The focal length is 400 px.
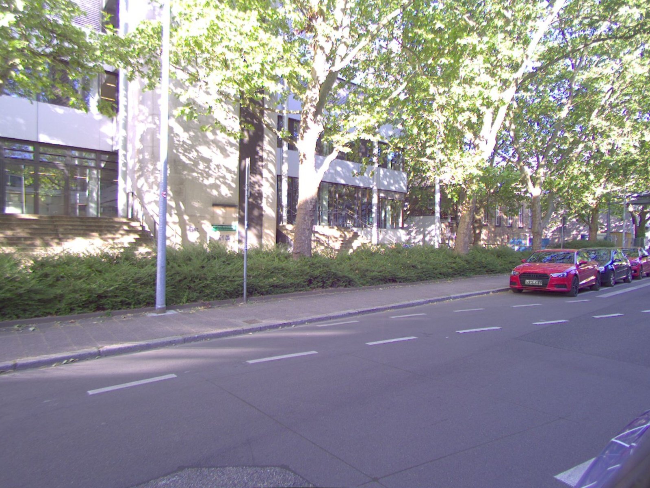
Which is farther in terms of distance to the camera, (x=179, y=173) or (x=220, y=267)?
(x=179, y=173)

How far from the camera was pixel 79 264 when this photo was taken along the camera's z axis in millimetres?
7855

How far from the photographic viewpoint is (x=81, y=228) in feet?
45.1

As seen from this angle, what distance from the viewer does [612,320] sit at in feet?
27.2

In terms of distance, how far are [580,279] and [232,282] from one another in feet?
34.2

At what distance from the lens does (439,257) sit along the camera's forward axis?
1612 cm

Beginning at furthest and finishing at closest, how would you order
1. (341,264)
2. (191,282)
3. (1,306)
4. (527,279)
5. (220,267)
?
(527,279) → (341,264) → (220,267) → (191,282) → (1,306)

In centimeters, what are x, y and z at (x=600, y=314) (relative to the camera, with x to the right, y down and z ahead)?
(585, 144, 899)

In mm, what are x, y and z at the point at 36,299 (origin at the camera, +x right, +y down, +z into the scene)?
(-5019, 936, 6733)

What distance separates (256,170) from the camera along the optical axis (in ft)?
62.4

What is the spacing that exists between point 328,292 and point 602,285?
36.3ft

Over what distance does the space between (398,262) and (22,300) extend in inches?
420

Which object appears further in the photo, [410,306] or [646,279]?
[646,279]

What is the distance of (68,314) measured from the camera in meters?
6.86

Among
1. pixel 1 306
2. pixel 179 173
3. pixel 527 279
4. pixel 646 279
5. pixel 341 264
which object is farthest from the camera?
pixel 646 279

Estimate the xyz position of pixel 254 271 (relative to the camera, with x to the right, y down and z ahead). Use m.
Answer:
(-1.78, 0.65, 10.01)

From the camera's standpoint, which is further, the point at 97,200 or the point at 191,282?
the point at 97,200

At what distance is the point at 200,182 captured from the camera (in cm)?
1702

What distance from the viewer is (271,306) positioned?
882 centimetres

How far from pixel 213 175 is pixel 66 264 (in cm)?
1028

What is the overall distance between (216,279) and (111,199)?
1504 centimetres

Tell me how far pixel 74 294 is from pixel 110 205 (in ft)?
51.6

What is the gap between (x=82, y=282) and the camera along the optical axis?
7320 millimetres
